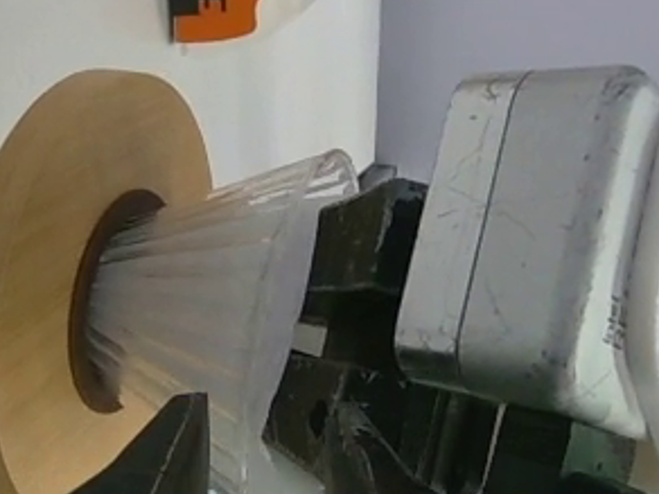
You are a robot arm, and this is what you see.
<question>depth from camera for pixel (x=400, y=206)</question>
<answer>Close to 6.3 inches.</answer>
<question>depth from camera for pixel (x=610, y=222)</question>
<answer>Close to 5.4 inches.</answer>
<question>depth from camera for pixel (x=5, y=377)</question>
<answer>Close to 7.5 inches.</answer>
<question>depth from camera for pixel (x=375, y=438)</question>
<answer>Close to 4.8 inches.</answer>
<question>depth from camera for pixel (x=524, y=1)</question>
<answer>Close to 33.5 inches.</answer>
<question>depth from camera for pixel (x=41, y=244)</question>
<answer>Close to 7.7 inches.</answer>
